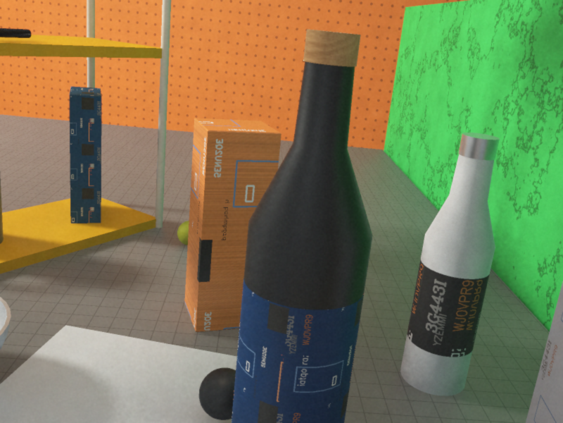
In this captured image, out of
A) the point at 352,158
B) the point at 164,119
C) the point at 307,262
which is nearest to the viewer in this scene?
the point at 307,262

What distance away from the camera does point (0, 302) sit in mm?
510

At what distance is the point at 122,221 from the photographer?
0.846 metres

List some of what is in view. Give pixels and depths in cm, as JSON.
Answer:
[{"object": "bottle", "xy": [452, 276], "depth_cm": 49.7}]

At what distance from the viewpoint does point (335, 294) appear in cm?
33.6

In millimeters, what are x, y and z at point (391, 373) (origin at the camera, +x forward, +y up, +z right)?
(558, -153, 104)

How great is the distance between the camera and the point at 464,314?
507 mm

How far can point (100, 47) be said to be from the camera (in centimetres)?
71.4

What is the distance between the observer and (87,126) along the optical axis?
0.781 metres

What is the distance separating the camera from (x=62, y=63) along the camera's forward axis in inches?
111.84

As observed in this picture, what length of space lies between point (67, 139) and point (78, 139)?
0.639 m

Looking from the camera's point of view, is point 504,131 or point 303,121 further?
point 504,131

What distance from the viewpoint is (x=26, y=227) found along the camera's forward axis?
786 mm

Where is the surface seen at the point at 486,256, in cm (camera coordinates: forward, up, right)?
(49.5, -3.8, 17.2)

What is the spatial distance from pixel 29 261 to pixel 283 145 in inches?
36.66

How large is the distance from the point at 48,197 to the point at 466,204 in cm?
70.6

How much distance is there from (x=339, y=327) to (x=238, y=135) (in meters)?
0.252

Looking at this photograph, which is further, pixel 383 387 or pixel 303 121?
pixel 383 387
